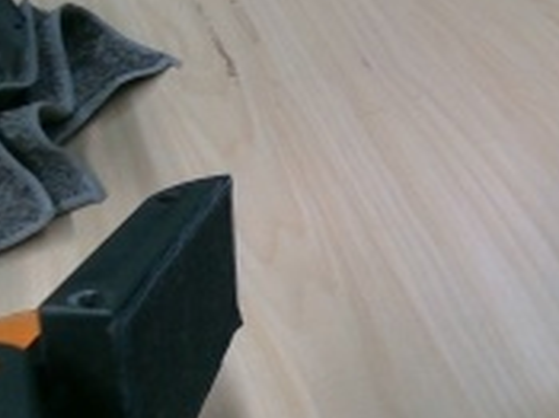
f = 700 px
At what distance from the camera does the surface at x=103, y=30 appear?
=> 18.6 inches
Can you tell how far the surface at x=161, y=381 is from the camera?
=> 3.1 inches
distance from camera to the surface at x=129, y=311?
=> 2.8 inches
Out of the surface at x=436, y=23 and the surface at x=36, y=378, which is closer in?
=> The surface at x=36, y=378
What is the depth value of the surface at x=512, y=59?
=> 17.1 inches
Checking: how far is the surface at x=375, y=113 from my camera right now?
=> 16.3 inches
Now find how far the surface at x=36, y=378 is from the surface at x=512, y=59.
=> 16.5 inches
